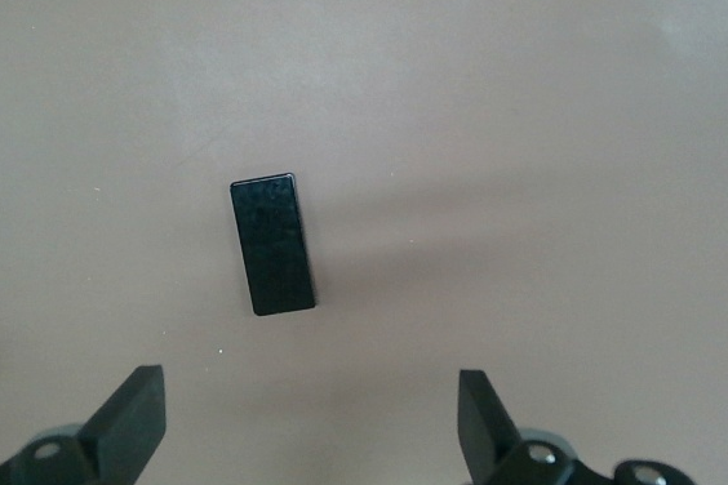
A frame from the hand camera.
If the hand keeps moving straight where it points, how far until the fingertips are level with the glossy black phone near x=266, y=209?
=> 0.400 meters
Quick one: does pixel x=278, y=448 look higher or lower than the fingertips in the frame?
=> lower
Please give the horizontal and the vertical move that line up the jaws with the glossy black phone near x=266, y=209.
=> left by 0.078 meters; up by 0.002 meters
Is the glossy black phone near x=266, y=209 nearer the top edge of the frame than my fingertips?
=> yes
